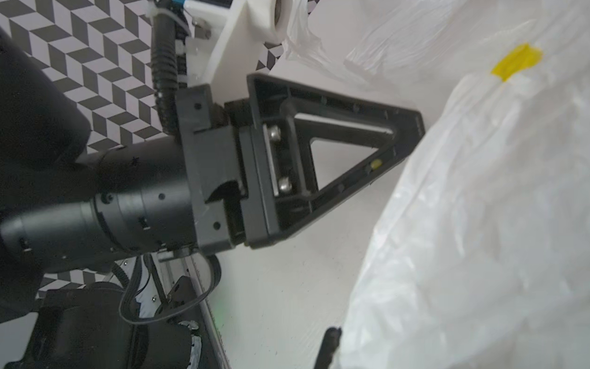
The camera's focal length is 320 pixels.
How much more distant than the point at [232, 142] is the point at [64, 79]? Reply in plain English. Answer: Around 32.0 cm deeper.
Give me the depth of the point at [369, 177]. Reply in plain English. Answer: I'd estimate 14.6 cm.
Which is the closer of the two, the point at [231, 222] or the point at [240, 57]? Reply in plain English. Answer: The point at [231, 222] is nearer the lens.
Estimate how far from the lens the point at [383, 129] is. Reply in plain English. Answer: Depth: 14.8 cm.
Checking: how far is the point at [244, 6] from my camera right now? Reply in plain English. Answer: 15.6 cm, roughly.
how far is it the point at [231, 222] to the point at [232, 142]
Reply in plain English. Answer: Somewhere around 3.0 cm.
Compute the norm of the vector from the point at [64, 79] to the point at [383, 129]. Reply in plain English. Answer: Just about 48.0 cm.
